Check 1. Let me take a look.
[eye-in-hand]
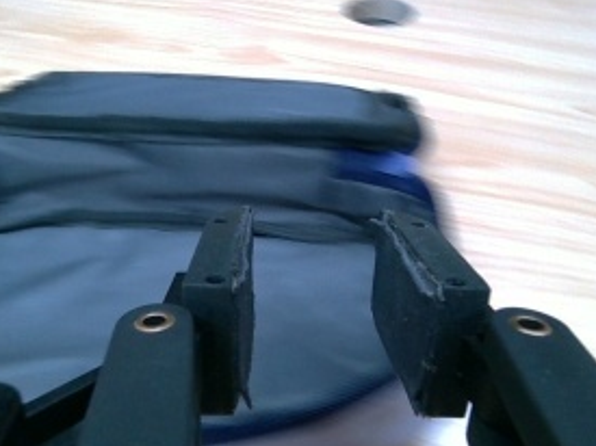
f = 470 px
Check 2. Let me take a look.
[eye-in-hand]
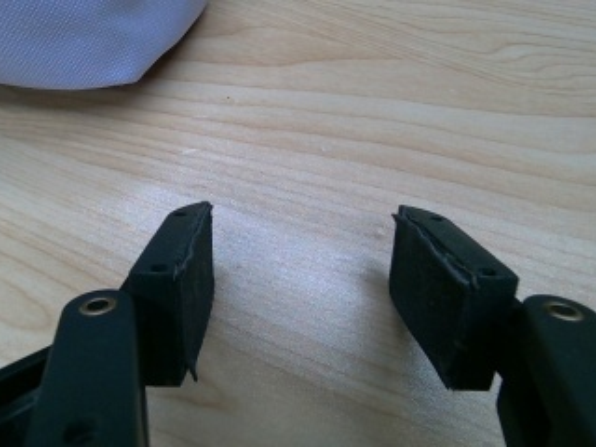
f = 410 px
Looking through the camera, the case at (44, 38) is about 4.1 inches away.
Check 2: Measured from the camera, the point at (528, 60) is 6.3 inches away.
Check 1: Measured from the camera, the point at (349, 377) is 6.3 inches away.
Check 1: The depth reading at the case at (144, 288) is 7.2 inches.
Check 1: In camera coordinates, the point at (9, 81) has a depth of 11.5 inches.
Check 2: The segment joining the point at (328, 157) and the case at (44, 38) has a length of 3.5 inches.
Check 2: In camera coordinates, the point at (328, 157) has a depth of 5.2 inches.
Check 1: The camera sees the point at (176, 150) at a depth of 7.7 inches.
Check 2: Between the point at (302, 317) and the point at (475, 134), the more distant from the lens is the point at (475, 134).
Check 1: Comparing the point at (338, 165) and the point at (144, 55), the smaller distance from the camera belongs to the point at (338, 165).
